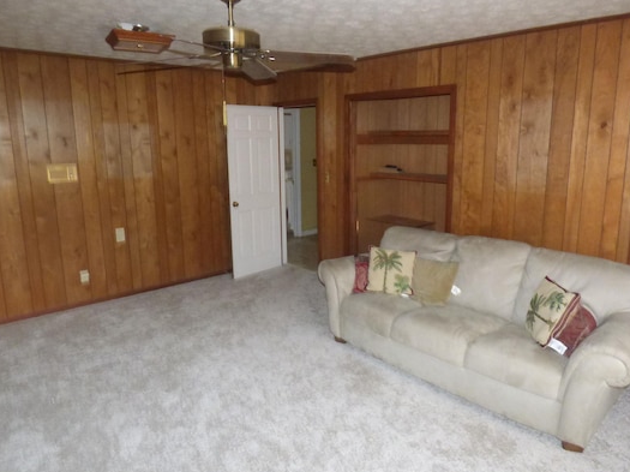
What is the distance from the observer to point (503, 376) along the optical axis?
247 cm

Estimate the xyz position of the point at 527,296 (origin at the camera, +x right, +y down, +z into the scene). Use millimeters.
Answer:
(1391, 392, 2913)

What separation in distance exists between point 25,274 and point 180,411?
2436mm

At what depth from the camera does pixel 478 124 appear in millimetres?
3693

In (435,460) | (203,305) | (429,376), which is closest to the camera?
(435,460)

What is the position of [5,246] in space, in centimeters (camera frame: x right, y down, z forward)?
(-270, 9, 408)

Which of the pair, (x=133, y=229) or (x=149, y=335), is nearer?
(x=149, y=335)

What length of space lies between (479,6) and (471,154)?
4.48 ft

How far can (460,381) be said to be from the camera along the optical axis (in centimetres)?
269

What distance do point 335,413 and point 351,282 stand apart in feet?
3.54

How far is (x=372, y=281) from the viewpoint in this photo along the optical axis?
11.3ft

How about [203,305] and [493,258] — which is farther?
[203,305]

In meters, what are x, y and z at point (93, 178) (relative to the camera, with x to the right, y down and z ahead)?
(-2.13, -0.56, 4.44)

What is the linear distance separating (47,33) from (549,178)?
3834 mm

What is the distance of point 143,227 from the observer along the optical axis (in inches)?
191

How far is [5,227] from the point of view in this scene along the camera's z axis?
4.06 m

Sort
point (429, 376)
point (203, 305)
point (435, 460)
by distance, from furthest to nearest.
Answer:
point (203, 305) → point (429, 376) → point (435, 460)

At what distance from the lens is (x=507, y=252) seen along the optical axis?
3.10 m

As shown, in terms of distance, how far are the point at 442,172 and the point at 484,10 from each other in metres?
2.16

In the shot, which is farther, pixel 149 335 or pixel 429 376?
pixel 149 335

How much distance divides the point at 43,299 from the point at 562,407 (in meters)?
4.33

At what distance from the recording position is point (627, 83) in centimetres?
289

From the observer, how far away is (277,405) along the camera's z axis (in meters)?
2.79
